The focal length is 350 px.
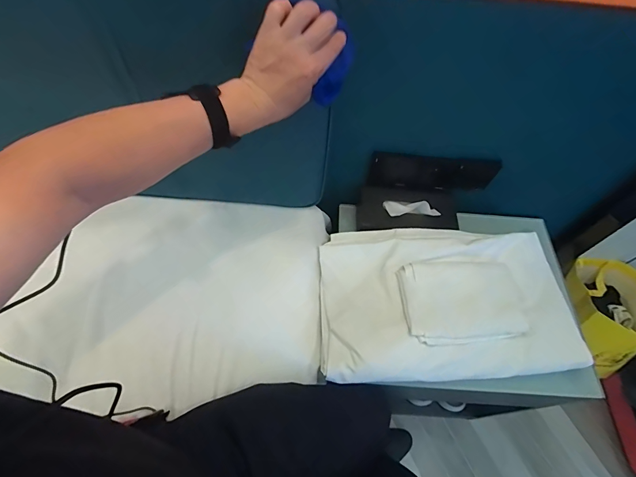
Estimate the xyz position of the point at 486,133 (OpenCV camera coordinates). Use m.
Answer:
(0.308, -0.191, 0.638)

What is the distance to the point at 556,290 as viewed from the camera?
2.212 feet

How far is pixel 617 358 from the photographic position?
3.036ft

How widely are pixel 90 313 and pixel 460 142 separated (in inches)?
28.74

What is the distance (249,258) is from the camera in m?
0.67

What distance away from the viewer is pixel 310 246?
2.327ft

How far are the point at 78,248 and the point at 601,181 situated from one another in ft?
3.33

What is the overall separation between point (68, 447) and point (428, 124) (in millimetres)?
643

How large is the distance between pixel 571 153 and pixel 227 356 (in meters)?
0.73

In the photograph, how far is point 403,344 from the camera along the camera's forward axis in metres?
0.60

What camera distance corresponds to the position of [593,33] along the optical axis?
0.48m

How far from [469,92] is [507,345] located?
437mm

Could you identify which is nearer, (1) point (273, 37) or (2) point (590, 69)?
(1) point (273, 37)

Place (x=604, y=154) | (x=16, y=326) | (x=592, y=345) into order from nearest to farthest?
(x=16, y=326) → (x=604, y=154) → (x=592, y=345)

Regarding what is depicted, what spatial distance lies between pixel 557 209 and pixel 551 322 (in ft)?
0.97

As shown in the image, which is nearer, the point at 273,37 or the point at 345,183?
the point at 273,37

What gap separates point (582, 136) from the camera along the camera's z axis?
2.037 feet

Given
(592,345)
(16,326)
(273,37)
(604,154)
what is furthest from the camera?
(592,345)

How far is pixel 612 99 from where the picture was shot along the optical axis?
0.56m

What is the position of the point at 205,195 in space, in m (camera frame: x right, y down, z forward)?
(-0.232, -0.090, 0.718)

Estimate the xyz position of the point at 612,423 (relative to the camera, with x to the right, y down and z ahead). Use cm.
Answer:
(90.0, 56.5, 106.5)

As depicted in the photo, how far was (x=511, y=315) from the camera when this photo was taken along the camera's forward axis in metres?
0.63
